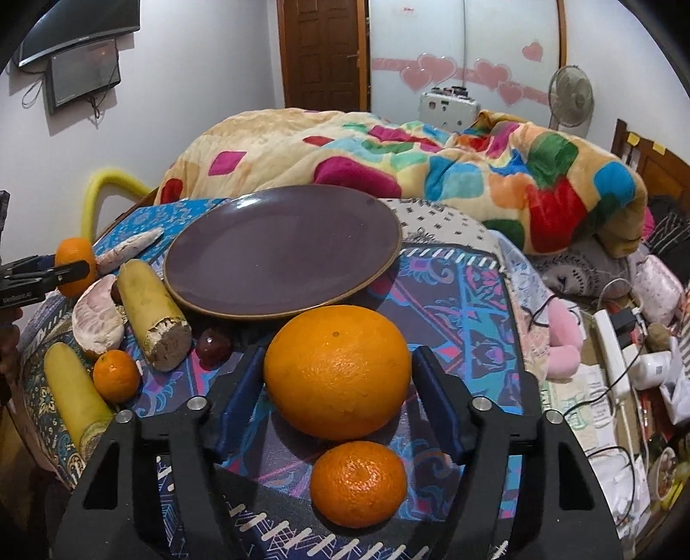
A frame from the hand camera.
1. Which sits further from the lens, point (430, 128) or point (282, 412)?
Point (430, 128) is the farther one.
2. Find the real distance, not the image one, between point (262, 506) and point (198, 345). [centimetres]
9.4 centimeters or so.
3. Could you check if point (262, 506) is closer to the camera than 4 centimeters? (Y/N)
N
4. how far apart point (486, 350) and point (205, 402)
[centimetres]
Close to 14.6 centimeters.
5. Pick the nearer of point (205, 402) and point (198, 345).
Point (205, 402) is nearer the lens.
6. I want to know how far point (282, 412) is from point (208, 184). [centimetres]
The distance is about 60.0 centimeters.
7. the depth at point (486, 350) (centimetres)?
It's 13.7 centimeters away.
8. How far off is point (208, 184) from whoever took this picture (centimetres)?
Somewhere near 54.1 centimeters.
